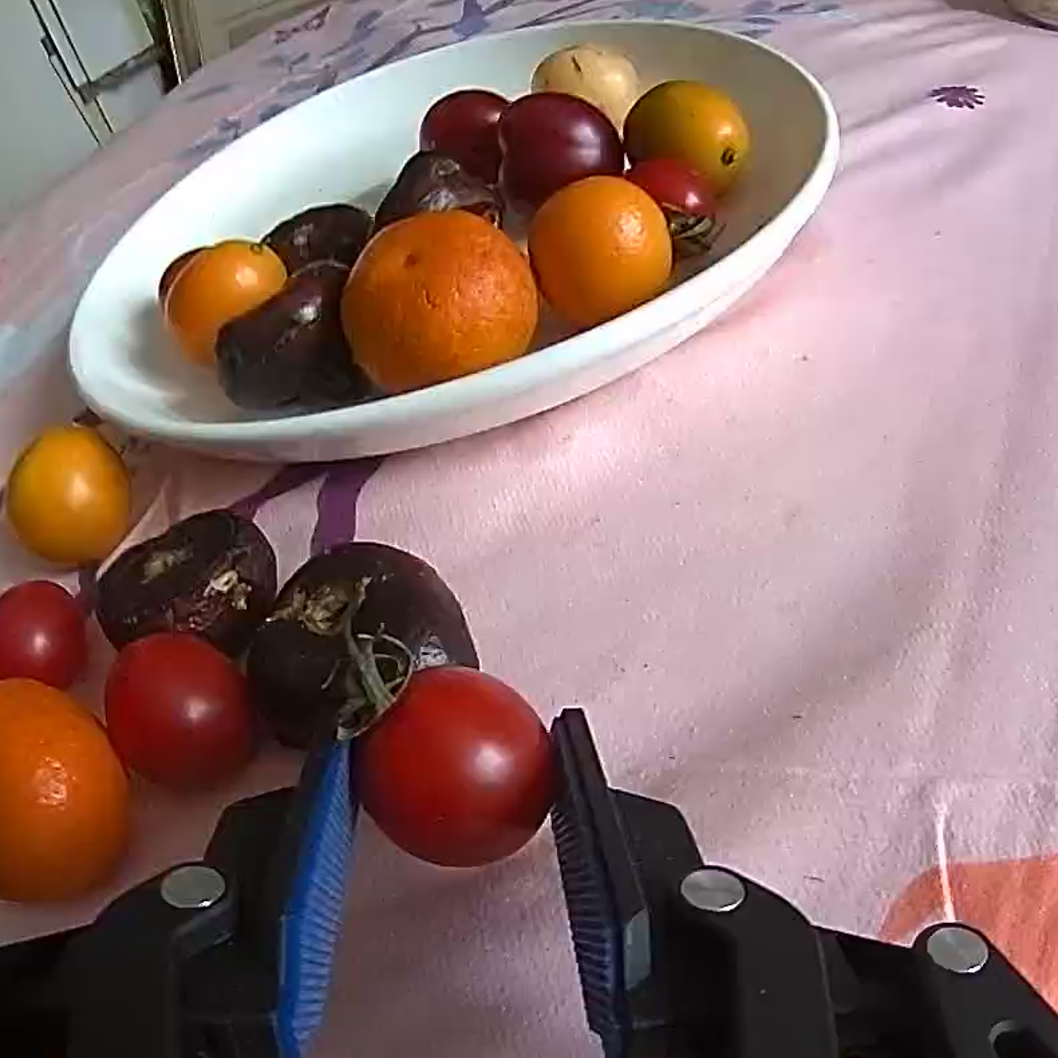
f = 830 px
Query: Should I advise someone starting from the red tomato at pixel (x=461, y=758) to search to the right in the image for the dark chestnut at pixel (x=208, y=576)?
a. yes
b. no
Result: b.
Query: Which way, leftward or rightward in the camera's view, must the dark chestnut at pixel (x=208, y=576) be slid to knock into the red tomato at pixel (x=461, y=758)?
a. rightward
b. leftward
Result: a.
